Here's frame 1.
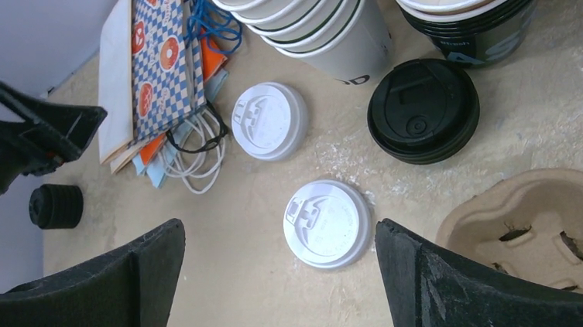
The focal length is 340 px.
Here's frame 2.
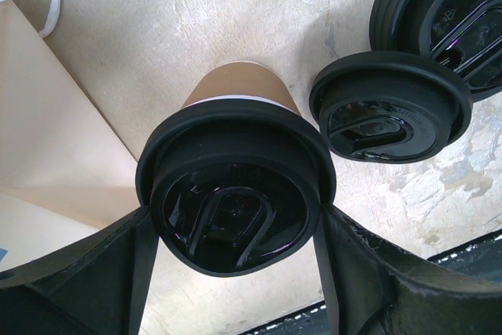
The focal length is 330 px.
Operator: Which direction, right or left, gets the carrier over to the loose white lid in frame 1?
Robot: left
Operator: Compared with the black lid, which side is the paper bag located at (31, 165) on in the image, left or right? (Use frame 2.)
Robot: left
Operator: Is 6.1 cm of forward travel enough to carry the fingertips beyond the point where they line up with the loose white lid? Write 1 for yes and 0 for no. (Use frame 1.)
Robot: 0
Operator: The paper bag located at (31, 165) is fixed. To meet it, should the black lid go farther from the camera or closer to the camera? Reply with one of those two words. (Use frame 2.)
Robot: farther
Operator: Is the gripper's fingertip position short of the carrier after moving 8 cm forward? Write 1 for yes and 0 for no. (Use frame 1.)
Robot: 0
